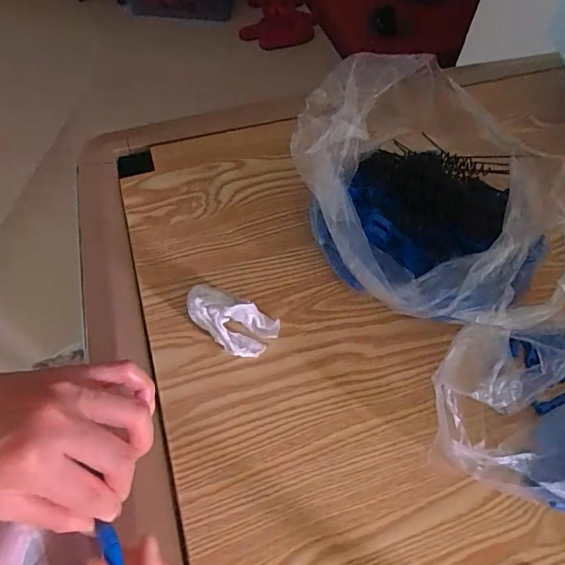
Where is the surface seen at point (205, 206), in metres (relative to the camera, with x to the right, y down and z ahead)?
(-0.089, -0.088, 0.530)

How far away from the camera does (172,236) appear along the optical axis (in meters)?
0.51

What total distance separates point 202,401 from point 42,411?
188mm

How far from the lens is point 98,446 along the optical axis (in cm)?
25.5

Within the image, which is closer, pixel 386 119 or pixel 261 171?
pixel 386 119

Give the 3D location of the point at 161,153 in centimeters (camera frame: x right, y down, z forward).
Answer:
(-15.1, -16.1, 57.2)

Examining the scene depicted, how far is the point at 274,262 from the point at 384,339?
14.0cm

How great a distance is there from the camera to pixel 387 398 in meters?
0.42

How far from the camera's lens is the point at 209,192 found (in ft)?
1.77

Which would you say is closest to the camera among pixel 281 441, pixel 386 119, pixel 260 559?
pixel 260 559

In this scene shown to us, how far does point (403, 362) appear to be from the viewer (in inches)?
17.37

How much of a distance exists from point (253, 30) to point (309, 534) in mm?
2390

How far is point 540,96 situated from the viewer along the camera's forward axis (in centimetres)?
64.1

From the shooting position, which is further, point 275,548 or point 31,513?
point 275,548

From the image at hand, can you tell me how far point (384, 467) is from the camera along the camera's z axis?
15.58 inches

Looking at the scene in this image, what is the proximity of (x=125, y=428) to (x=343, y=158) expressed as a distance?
0.26m

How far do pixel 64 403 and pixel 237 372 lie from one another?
0.645ft

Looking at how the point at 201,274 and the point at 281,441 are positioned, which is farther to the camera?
the point at 201,274

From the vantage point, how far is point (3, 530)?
355mm

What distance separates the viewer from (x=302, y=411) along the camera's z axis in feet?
1.37

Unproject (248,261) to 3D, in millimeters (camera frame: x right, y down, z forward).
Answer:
(-36, -23, 490)

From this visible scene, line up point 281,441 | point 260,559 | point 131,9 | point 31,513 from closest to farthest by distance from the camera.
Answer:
1. point 31,513
2. point 260,559
3. point 281,441
4. point 131,9

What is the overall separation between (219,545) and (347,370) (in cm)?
17.5
